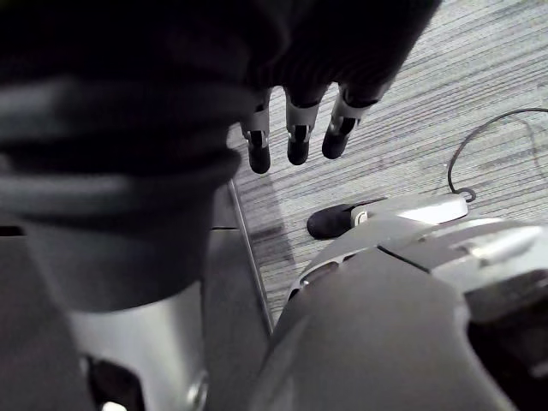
1. Is point (68, 335) more remote from the camera than point (361, 181)? Answer yes or no.
No
2. Between point (488, 324) and point (455, 136), which is nearer the lens?
Point (488, 324)
3. How far away from the viewer does point (271, 223) sit? Answer in inches. A rough figure will do. Say it as you would aloud.
Twenty-five inches
4. Which is closest to the camera between point (164, 333) and point (352, 311)?
Point (164, 333)
5. Point (488, 324) from point (271, 223), distance? Answer in inches. A rough figure will do. Say it as you would aloud.
Twenty-two inches
